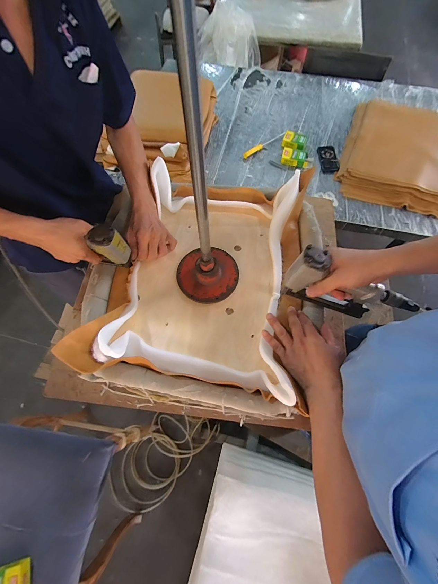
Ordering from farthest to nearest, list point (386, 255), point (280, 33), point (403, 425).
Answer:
point (280, 33)
point (386, 255)
point (403, 425)

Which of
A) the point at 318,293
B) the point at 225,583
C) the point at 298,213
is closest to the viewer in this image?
the point at 318,293

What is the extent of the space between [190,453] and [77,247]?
1.26 m

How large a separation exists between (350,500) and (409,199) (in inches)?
47.96

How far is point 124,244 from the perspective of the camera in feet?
1.65

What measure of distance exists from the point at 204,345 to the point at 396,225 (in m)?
1.03

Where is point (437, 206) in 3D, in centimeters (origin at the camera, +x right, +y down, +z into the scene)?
(94.7, -36.8, 105.9)

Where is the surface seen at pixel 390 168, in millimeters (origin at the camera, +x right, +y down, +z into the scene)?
(771, -556, 1098)

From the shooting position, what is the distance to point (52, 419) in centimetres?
110.7

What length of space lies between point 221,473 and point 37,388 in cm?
126.7

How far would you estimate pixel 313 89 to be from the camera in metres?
1.40

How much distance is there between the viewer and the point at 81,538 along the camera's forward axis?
0.74 meters

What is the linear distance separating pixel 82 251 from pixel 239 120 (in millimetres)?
1230

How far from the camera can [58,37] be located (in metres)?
0.35

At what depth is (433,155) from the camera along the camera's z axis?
108.1 centimetres

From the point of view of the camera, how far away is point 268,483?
96.8 cm

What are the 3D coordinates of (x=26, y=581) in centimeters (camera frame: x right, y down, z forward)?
(-50.4, 75.9, 64.1)

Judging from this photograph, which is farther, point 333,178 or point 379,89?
point 379,89

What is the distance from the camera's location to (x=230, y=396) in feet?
1.55

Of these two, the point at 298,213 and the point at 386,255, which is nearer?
the point at 386,255

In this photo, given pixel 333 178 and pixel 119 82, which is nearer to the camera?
pixel 119 82

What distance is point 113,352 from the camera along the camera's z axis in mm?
439

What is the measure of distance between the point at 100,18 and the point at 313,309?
66.4 centimetres
